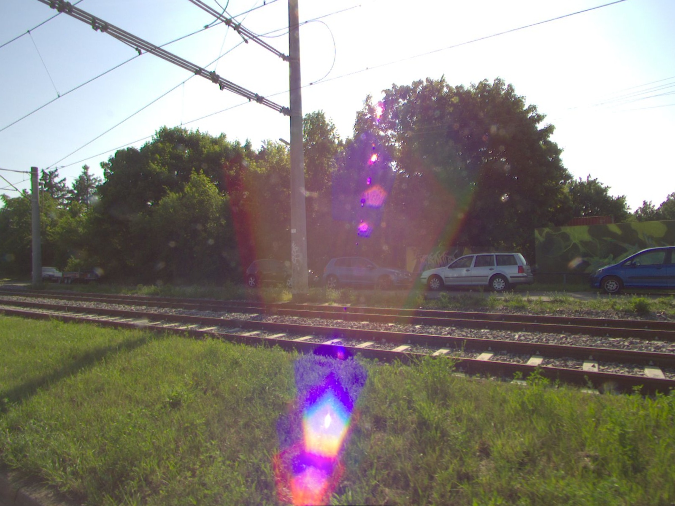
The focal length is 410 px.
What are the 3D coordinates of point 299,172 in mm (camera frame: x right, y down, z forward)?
(-1216, -2512, 13527)

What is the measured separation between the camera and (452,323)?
8.05 metres

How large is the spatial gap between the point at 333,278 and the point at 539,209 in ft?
62.6

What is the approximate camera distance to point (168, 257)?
29514mm

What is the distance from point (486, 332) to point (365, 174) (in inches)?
689

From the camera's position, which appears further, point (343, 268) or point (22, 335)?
point (343, 268)

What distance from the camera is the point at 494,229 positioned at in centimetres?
2970

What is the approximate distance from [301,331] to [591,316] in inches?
241

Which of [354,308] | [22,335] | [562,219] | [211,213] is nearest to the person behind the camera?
[22,335]

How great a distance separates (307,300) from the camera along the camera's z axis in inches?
530

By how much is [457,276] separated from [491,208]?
1431 centimetres

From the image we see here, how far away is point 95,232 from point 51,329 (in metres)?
28.8

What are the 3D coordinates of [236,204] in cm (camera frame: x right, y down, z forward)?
(-686, -320, 2857)

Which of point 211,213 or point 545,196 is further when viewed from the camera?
point 545,196

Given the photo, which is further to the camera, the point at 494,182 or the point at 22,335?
the point at 494,182

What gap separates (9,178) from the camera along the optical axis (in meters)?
25.6

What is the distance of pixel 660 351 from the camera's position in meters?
5.54

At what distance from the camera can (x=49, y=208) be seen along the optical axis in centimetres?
5419

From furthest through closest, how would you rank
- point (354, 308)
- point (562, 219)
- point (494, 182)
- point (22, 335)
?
point (562, 219) → point (494, 182) → point (354, 308) → point (22, 335)

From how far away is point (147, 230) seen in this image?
1108 inches

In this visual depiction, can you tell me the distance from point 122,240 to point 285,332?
2932cm

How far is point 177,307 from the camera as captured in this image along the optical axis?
1298 cm

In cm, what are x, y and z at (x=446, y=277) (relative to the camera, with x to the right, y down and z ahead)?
(437, 95, 1643)
